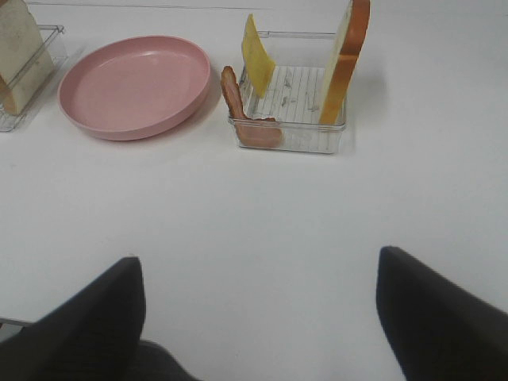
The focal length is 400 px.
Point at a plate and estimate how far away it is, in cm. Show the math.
Pixel: (138, 86)
Edges: (60, 107), (210, 69)
Apparent size = √((210 - 60)² + (107 - 69)²) = 155 px
Actual size ≈ 19.9 cm
Depth = focal length × actual size / apparent size = 400 × 19.9 / 155 = 51.4 cm
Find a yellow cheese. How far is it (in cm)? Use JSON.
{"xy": [259, 65], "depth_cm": 54.2}
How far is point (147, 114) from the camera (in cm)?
52.5
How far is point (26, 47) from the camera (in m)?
0.546
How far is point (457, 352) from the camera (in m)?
0.078
